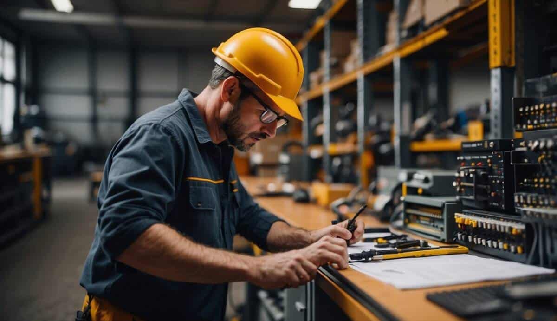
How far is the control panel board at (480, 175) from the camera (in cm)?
124.7
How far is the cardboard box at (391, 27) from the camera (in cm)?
270.1
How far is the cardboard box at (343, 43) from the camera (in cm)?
351.2
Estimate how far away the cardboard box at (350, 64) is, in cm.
316.8
